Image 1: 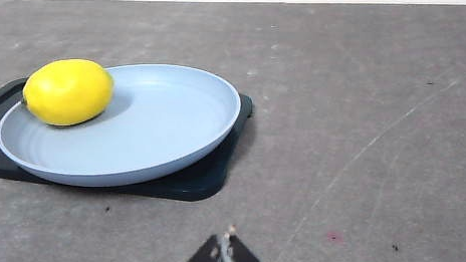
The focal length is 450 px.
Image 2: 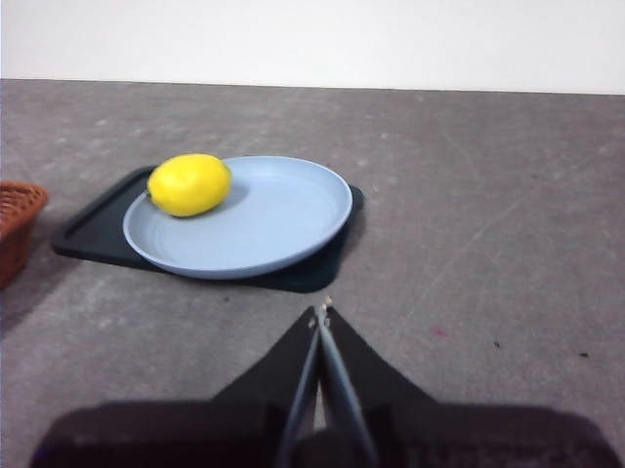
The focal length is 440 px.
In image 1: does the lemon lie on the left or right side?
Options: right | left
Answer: left
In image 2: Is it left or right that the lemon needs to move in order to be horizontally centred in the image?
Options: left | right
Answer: right
